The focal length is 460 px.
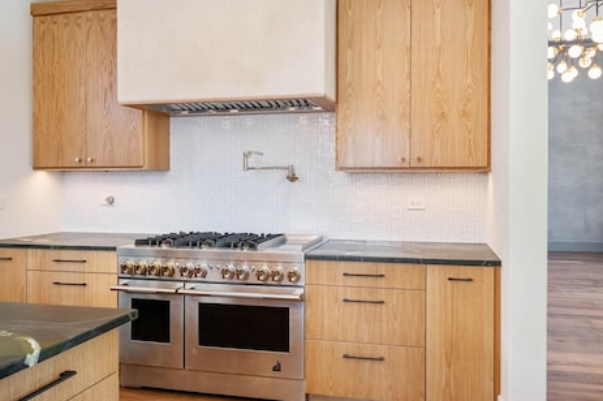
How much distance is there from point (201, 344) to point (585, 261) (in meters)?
6.64

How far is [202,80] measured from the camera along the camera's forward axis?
290 cm

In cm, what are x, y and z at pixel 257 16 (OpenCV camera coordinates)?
(-27, -113, 278)

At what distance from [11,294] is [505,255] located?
3128 mm

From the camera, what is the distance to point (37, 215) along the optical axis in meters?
3.67

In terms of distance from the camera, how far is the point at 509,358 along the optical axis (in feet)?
6.95

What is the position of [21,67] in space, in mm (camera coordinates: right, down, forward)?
(-2037, -982, 3471)

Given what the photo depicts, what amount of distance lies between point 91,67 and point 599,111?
26.1ft

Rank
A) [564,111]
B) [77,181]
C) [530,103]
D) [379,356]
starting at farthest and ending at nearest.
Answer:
[564,111]
[77,181]
[379,356]
[530,103]

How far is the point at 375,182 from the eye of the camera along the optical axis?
3160mm

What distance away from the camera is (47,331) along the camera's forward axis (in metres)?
1.25

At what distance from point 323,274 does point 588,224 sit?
7098 millimetres

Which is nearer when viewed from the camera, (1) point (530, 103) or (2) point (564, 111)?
(1) point (530, 103)

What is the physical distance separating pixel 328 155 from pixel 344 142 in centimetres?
35

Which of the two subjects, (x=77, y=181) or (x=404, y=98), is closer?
(x=404, y=98)

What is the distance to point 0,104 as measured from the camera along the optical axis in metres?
3.34

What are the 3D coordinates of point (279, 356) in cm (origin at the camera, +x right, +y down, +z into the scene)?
(-12, 89, 270)

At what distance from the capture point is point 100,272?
9.98ft

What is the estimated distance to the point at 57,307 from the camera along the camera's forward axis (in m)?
1.50

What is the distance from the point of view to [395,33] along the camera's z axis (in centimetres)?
278

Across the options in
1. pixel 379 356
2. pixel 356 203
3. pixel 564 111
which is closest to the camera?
pixel 379 356

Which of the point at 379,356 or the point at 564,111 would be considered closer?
the point at 379,356

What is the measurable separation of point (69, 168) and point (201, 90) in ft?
4.33
